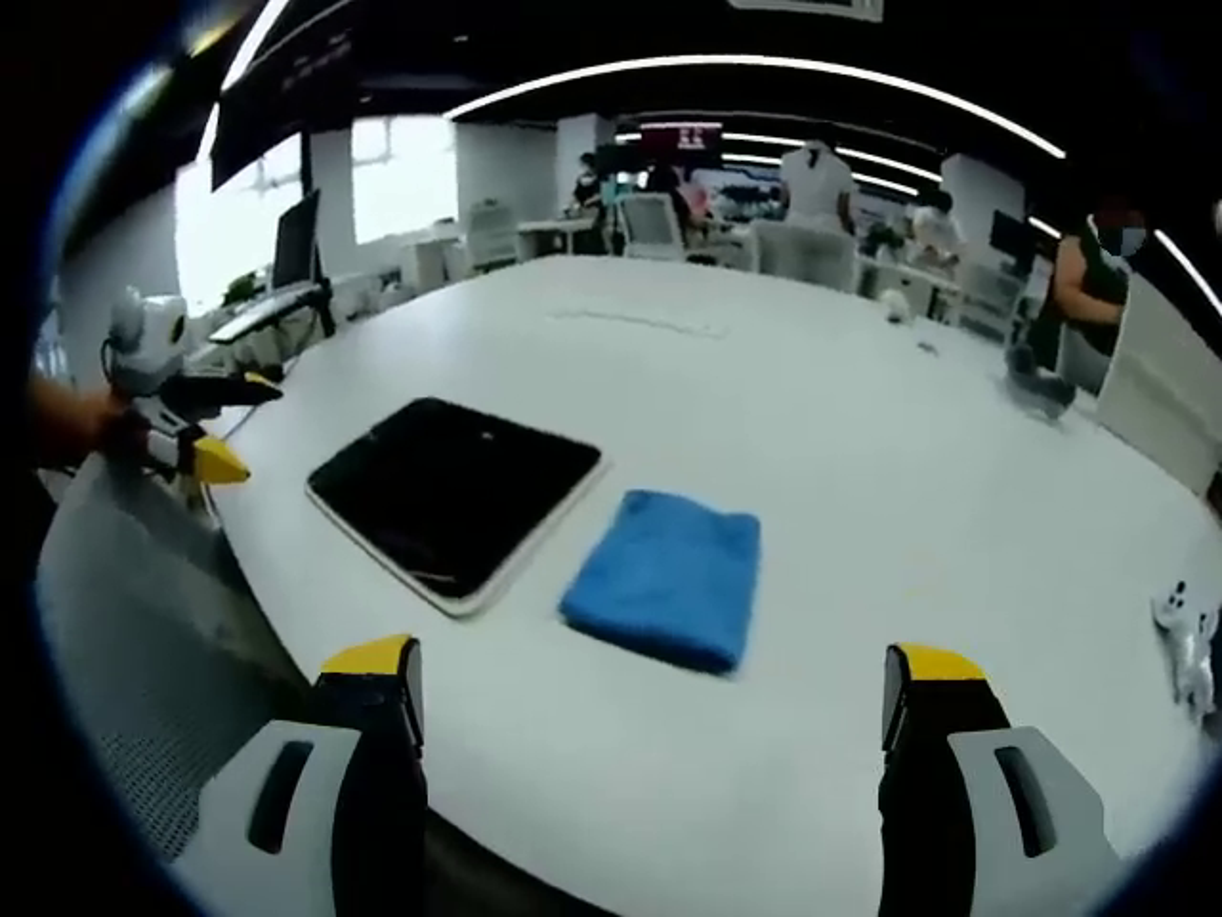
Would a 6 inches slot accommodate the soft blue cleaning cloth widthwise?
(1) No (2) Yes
(2)
